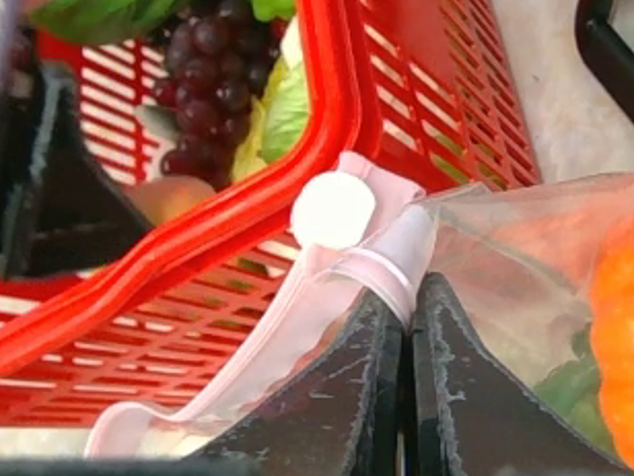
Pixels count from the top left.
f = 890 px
In three-dimensional space, how far apart are pixel [227, 64] and pixel [443, 396] (centimeters)? 46.3
What's the depth of pixel [227, 64] in this frame (centimeters)? 53.7
Checking: how far is pixel [443, 396] from my camera right now (centimeters)? 9.4
What distance is there between pixel [151, 299] and pixel [141, 223] (centimeters)? 13.7
Do you think pixel [425, 374] or pixel [141, 223] is closer to the camera? pixel [425, 374]
How far are pixel [278, 254] and pixel [425, 374] from each other (centimeters)? 21.2
